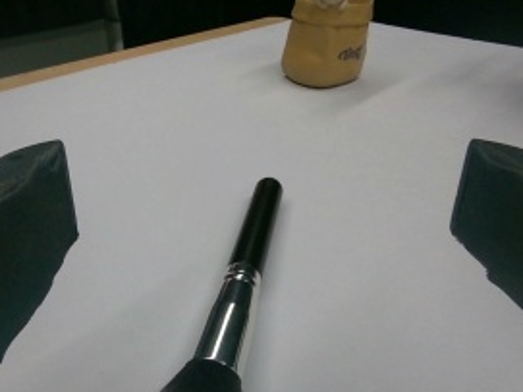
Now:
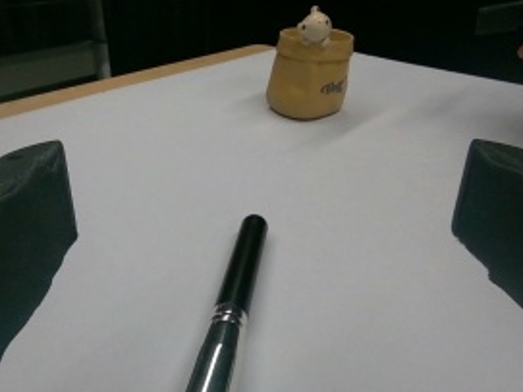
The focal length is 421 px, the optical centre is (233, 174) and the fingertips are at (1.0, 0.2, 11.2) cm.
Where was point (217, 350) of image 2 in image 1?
[230, 309]
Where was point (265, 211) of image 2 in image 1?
[279, 177]
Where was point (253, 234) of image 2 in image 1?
[268, 196]
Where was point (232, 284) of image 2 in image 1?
[246, 244]
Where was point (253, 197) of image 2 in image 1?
[267, 165]
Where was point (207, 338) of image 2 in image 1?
[218, 299]
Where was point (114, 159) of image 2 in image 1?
[125, 128]
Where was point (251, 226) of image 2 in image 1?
[266, 189]
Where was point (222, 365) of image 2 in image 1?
[235, 324]
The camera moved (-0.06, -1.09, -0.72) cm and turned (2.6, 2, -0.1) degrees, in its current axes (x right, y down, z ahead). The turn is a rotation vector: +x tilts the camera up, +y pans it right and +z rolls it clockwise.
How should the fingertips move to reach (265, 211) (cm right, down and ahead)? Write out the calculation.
Same point in image 1: (279, 177)
Lens distortion: small
With the camera's turn undone = (279, 177) rotated by (-2.6, -2, 0.1) degrees = (264, 196)
Shift in y = 196 - 211 = -15 px
Pixels from centre = 196 - 174 = 22 px
Depth = (focal length × move down - pixels from centre × move ahead) / shift = (421 × (-1.09) - 22 × (-0.72)) / (-15) = (-458.89 - (-15.84)) / (-15) = -443.05 / (-15) = 29.5 cm
Right of the camera = (x - centre x) × depth / focal length = (265 - 233) × 29.5 / 421 = 2.2 cm
Down from the camera = (y - centre y) × depth / focal length = (211 - 174) × 29.5 / 421 = 2.6 cm
From the fingertips = (right, down, depth) - fingertips = (2.2, 2.6, 29.5) - (1.0, 0.2, 11.2) = (1.2, 2.4, 18.3) cm
Would closing now pinch that exact spot? no
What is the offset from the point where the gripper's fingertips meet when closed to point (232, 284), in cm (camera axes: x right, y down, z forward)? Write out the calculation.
Same point in image 1: (246, 244)
Lens distortion: small
With the camera's turn undone = (246, 244) rotated by (-2.6, -2, 0.1) degrees = (231, 264)
Shift in y = 264 - 284 = -20 px
Pixels from centre = 264 - 174 = 90 px
Depth = (focal length × move down - pixels from centre × move ahead) / shift = (421 × (-1.09) - 90 × (-0.72)) / (-20) = (-458.89 - (-64.8)) / (-20) = -394.09 / (-20) = 19.7 cm
Right of the camera = (x - centre x) × depth / focal length = (232 - 233) × 19.7 / 421 = 0.0 cm
Down from the camera = (y - centre y) × depth / focal length = (284 - 174) × 19.7 / 421 = 5.1 cm
From the fingertips = (right, down, depth) - fingertips = (0.0, 5.1, 19.7) - (1.0, 0.2, 11.2) = (-1.0, 4.9, 8.5) cm
Would closing now pinch that exact spot? no
